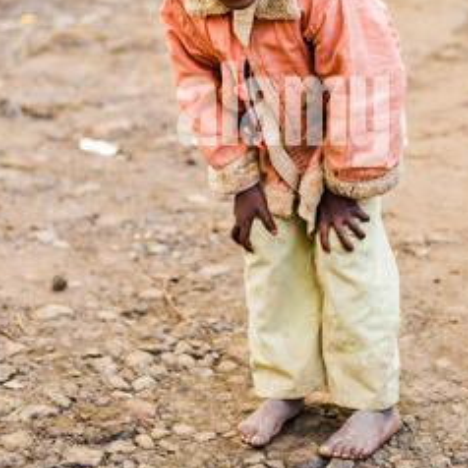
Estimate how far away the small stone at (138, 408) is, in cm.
261.7
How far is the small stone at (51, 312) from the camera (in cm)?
303.9
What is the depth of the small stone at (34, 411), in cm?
257.5
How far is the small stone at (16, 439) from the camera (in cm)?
247.5
